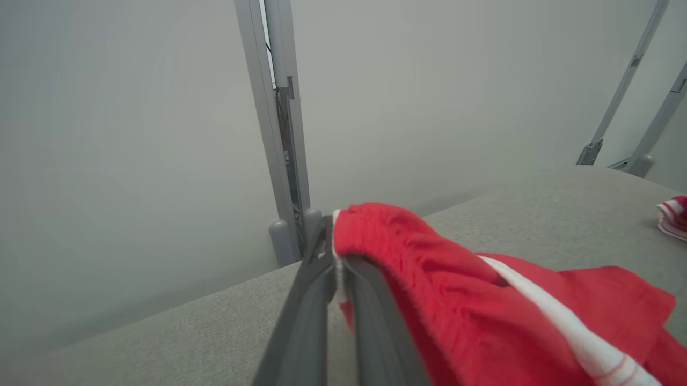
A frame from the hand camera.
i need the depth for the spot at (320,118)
0.468 m
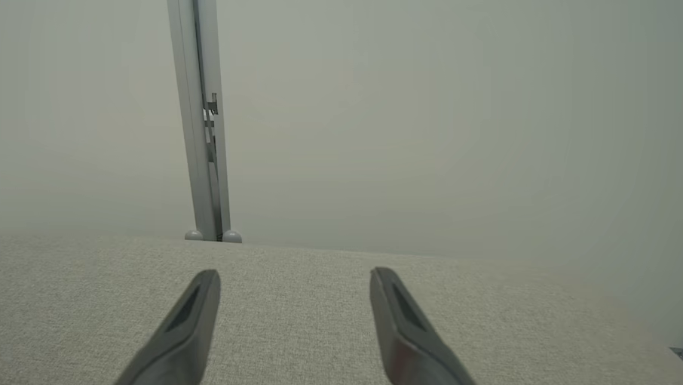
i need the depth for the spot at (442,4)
0.597 m
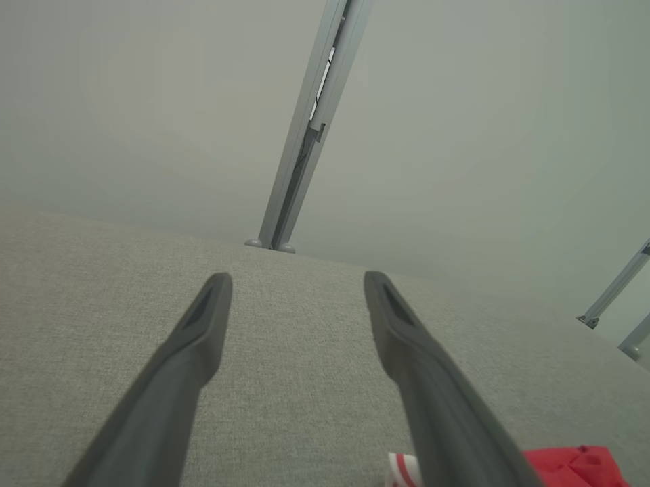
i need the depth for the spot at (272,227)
0.705 m
